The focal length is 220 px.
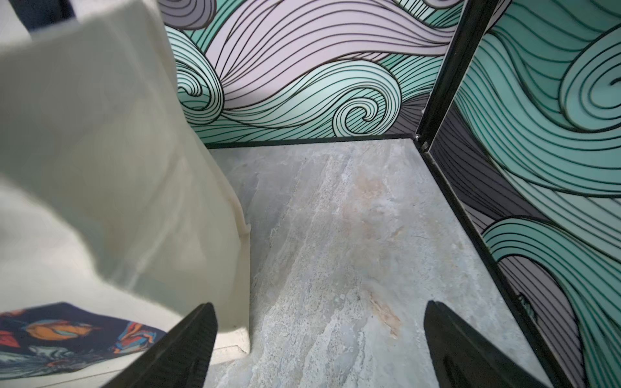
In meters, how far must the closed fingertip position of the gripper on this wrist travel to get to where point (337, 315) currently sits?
0.18

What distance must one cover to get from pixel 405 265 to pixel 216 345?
0.23 m

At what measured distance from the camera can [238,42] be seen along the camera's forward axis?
35.8cm

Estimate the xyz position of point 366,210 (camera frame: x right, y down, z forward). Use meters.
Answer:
(0.080, 0.028, 0.346)

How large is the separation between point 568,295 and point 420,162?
0.26 meters

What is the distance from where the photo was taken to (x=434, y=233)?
32.5 centimetres

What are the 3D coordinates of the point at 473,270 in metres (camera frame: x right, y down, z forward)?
(0.209, 0.098, 0.290)

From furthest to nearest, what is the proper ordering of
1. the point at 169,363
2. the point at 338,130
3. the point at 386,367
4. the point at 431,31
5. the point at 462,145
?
the point at 338,130, the point at 462,145, the point at 431,31, the point at 386,367, the point at 169,363

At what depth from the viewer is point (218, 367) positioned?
21.4 cm

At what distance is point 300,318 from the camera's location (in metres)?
0.25

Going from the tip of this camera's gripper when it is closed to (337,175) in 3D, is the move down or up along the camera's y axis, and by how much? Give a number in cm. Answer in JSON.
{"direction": "up", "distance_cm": 7.9}

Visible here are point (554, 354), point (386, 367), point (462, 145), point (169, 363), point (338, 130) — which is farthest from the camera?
point (338, 130)

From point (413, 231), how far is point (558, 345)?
20.9 cm

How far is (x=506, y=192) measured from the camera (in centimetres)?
32.9

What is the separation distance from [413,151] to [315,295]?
1.068 feet

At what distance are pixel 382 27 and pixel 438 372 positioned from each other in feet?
1.40

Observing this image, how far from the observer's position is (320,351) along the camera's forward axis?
0.23 m

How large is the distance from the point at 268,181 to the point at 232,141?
0.16 m

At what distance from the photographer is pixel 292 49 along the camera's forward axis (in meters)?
0.37

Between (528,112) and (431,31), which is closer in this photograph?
(528,112)

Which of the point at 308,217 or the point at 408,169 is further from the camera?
the point at 408,169

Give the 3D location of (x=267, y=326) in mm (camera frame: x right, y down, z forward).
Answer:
(-54, 139, 240)

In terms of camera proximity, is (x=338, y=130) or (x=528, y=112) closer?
(x=528, y=112)

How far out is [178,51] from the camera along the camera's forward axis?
36.0 cm

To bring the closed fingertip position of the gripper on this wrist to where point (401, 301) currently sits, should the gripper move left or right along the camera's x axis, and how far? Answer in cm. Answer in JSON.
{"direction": "right", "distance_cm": 10.2}

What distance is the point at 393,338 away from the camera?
237mm

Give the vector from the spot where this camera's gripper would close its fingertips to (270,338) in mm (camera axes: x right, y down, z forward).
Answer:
(-50, 96, 138)
